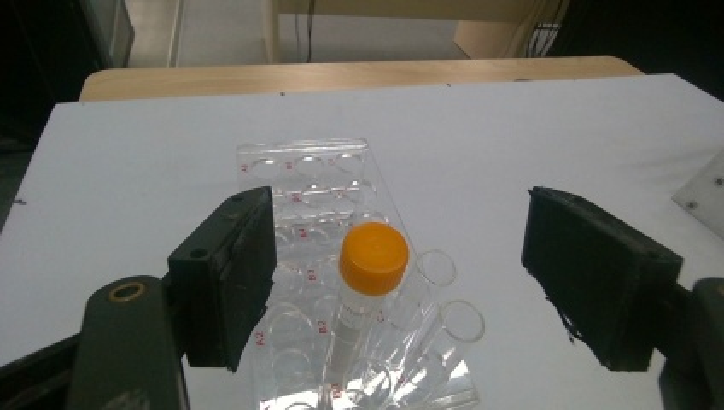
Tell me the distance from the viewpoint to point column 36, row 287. 0.215 m
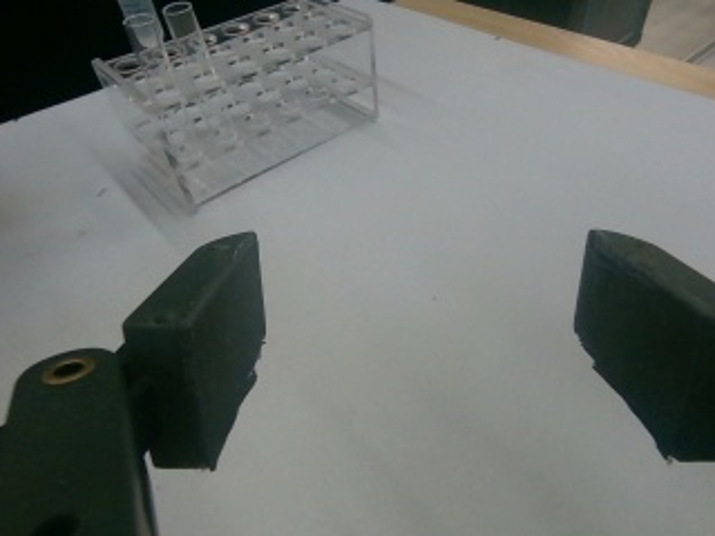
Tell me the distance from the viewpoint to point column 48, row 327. 0.253 m
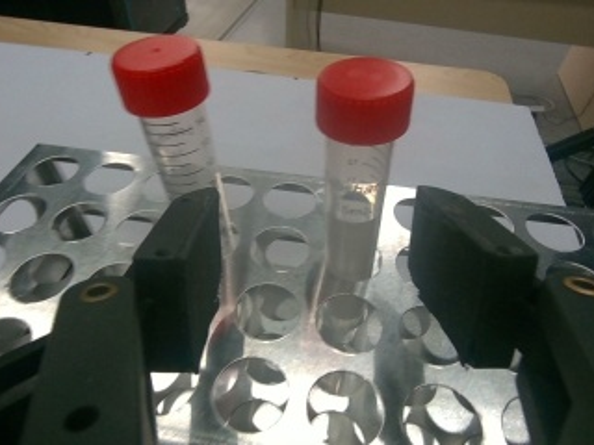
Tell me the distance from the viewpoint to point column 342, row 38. 1.983 m
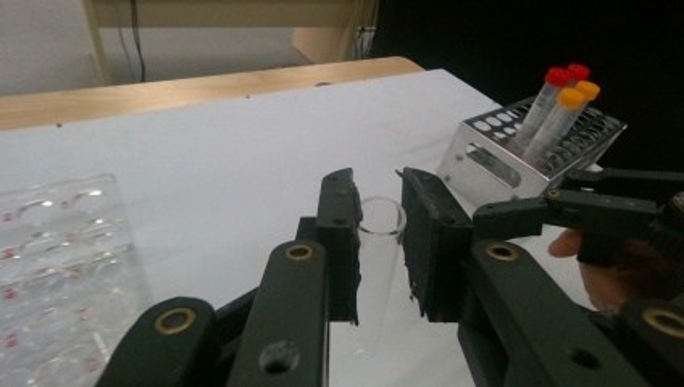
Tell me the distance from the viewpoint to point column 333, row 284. 0.083 m
